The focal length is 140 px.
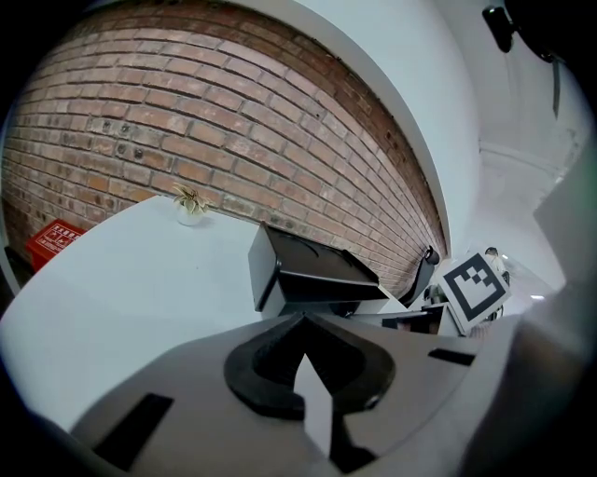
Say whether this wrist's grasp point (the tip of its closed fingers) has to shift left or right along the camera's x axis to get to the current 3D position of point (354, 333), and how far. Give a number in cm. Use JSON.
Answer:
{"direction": "right", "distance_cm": 2.1}

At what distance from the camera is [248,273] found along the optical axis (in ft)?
0.760

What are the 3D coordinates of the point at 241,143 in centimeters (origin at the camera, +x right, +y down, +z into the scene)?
(-17.4, -28.3, 34.7)

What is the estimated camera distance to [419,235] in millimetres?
1044

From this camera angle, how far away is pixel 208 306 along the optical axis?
0.458 feet

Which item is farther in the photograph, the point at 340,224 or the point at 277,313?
the point at 340,224

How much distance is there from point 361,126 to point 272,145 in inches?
14.72

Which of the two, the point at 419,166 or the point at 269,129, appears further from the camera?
the point at 419,166

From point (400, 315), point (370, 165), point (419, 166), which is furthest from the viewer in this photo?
point (419, 166)

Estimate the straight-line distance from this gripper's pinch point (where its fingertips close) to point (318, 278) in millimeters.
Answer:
78

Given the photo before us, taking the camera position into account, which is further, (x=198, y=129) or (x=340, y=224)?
(x=340, y=224)

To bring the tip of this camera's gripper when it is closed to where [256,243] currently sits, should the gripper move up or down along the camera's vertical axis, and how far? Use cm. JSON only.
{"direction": "up", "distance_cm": 4.7}

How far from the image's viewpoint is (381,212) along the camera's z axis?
70.3 cm

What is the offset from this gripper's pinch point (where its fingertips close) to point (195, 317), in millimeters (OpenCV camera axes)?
(-121, 30, 10)

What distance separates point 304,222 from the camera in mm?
549

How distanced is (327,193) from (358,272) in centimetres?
35.3

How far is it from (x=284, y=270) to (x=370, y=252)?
2.639 feet

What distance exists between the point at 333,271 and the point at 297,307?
4.13 inches

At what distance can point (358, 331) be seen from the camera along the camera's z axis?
6.8cm

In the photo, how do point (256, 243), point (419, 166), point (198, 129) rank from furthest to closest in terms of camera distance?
point (419, 166), point (198, 129), point (256, 243)

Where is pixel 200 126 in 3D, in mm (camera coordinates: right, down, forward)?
(-280, -320, 278)

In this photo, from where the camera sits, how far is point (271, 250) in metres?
0.172

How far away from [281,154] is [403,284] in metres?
1.858

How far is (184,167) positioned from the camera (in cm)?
31.0

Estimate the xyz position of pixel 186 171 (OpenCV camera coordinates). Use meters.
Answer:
(-0.332, -0.199, 0.318)

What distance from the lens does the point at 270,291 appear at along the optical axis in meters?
0.154

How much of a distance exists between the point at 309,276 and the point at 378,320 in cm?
9.7
